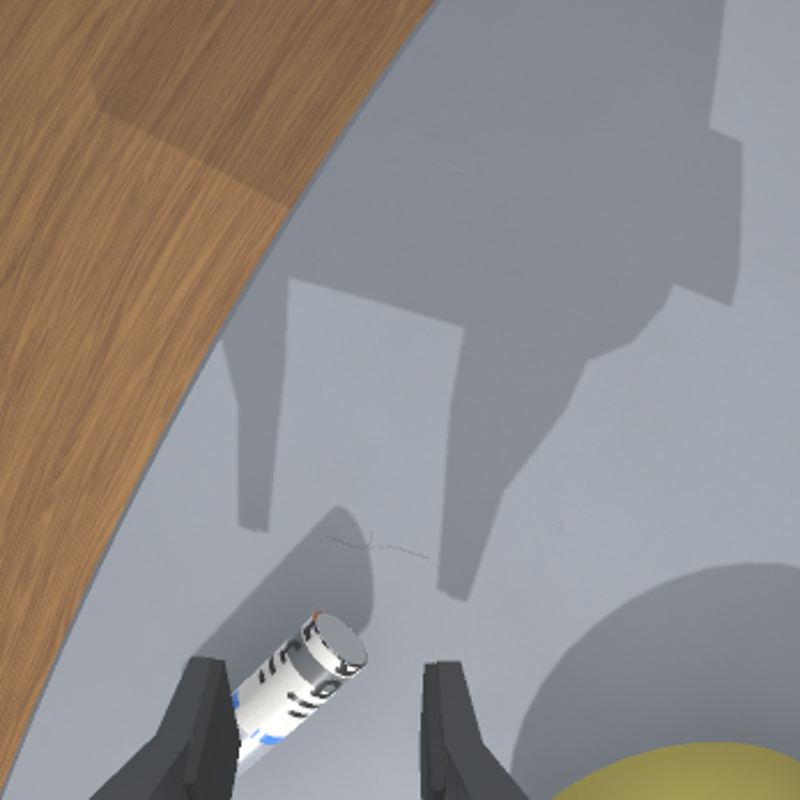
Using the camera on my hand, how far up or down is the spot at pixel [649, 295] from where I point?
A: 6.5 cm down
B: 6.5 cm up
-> B
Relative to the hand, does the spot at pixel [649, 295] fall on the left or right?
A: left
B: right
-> B
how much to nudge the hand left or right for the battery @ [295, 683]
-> 0.7 cm to the left
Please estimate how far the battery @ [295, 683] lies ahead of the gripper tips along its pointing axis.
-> 0.9 cm
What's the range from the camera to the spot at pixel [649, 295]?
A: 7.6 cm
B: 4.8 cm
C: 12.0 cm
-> C
